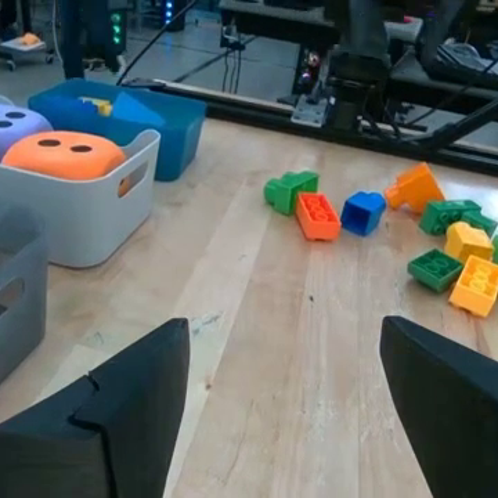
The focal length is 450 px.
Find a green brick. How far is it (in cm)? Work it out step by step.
Position in the image: (433, 269)
Endpoints: (415, 259), (456, 280)
Size in the image = sqrt((456 - 415)**2 + (280 - 259)**2) = 46 px
Physical size ~ 4.0 cm
Depth = focal length * physical size / size in the image = 450 * 4.0 / 46 = 39.1 cm
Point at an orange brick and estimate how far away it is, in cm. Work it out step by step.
Position in the image: (476, 289)
Endpoints: (460, 277), (497, 295)
Size in the image = sqrt((497 - 460)**2 + (295 - 277)**2) = 41 px
Physical size ~ 3.4 cm
Depth = focal length * physical size / size in the image = 450 * 3.4 / 41 = 37.3 cm
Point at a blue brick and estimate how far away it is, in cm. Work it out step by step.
Position in the image: (365, 205)
Endpoints: (353, 233), (370, 192)
Size in the image = sqrt((370 - 353)**2 + (233 - 192)**2) = 44 px
Physical size ~ 4.9 cm
Depth = focal length * physical size / size in the image = 450 * 4.9 / 44 = 50.1 cm
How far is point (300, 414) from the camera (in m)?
0.285
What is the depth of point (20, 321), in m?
0.271
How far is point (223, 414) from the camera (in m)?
0.277
